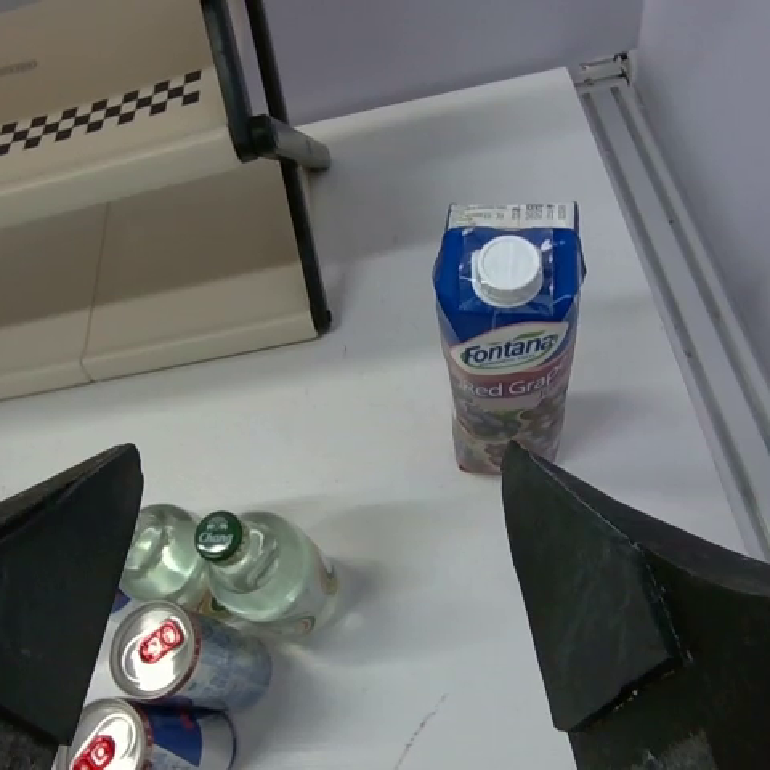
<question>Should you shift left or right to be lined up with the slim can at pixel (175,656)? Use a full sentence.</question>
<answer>Aligning the TCP with the slim can at pixel (175,656) requires a shift to the left.</answer>
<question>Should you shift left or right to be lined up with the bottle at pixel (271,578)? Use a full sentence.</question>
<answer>Aligning the TCP with the bottle at pixel (271,578) requires a shift to the left.</answer>
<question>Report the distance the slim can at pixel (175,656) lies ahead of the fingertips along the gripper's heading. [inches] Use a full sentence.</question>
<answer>The axial distance from the jaws to the slim can at pixel (175,656) is 0.9 inches.</answer>
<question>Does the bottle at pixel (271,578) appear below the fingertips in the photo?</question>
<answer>Yes.</answer>
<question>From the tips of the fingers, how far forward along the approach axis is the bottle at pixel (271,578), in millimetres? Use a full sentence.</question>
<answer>Ignoring sideways offset, the bottle at pixel (271,578) is ahead of the fingertips along the approach axis by 61 millimetres.</answer>
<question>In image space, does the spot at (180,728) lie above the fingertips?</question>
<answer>No.</answer>
